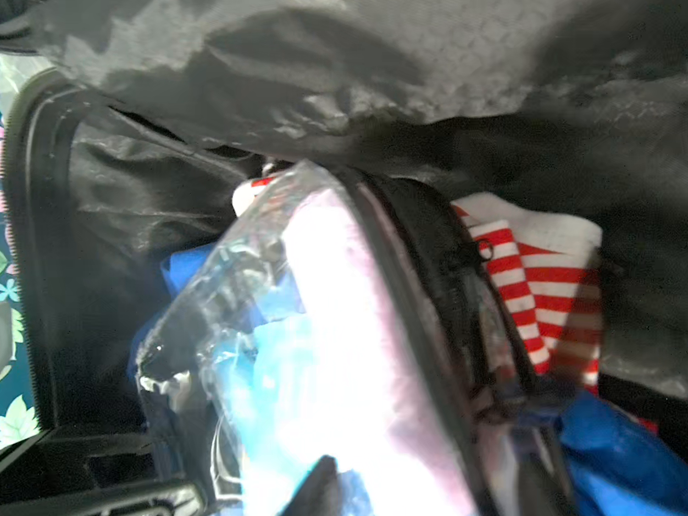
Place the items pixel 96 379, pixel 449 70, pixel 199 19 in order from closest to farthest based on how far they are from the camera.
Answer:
1. pixel 449 70
2. pixel 199 19
3. pixel 96 379

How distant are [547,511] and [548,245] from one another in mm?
86

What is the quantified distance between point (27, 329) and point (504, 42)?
262mm

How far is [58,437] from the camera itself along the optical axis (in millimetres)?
227

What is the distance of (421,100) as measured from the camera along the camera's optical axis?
0.099 m

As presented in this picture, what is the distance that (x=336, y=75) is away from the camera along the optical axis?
0.106m

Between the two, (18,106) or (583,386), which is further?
(18,106)

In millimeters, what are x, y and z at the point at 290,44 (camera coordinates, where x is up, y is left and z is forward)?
(51, 12, 100)

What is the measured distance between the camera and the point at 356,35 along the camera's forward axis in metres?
0.088

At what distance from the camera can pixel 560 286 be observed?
0.385 feet

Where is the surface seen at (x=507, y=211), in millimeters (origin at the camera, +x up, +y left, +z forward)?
(16, -61, 129)

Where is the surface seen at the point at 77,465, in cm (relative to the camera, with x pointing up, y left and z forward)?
(-10.3, 13.7, 22.8)

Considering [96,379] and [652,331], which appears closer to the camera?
[652,331]

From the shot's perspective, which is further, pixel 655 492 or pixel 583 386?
pixel 583 386

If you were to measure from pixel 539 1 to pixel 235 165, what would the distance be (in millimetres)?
180

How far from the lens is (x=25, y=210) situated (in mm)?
221

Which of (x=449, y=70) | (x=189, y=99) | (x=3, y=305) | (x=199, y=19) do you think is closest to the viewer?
(x=449, y=70)

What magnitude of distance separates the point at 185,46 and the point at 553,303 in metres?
0.136

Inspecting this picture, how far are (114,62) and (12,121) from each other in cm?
9.6

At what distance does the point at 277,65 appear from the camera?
10.9 centimetres

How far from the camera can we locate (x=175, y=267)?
8.73 inches

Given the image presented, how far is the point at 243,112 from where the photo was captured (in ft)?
0.462

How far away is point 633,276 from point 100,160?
250 millimetres
